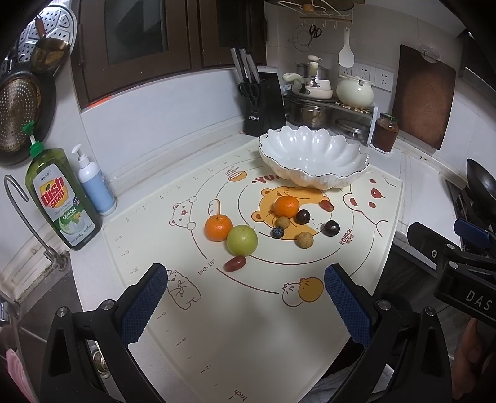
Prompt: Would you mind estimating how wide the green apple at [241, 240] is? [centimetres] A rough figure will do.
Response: I'd estimate 5 centimetres.

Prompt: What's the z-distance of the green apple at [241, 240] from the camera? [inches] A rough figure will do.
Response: That's 11 inches.

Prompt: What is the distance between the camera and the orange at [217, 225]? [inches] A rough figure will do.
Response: I'd estimate 12 inches.

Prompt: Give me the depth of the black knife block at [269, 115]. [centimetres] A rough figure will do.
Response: 60 centimetres from the camera.

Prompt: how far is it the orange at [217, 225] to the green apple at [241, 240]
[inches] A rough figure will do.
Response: It comes to 2 inches.

